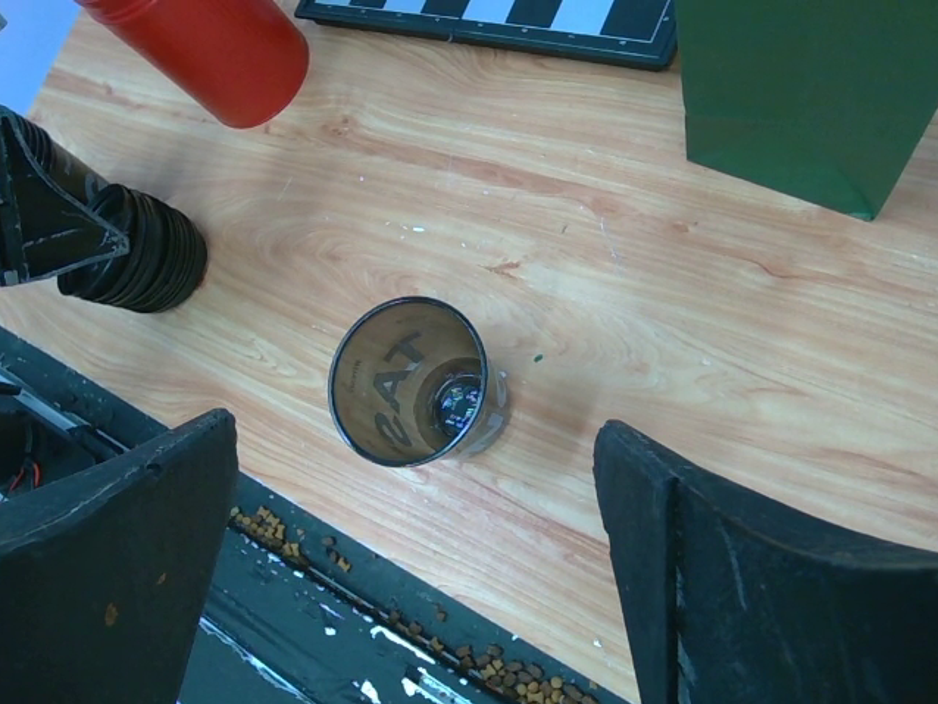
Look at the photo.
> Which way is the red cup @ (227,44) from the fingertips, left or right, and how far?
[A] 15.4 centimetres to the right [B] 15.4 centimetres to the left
[B]
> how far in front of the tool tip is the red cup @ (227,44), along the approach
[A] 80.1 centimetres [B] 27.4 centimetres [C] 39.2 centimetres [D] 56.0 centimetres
[C]
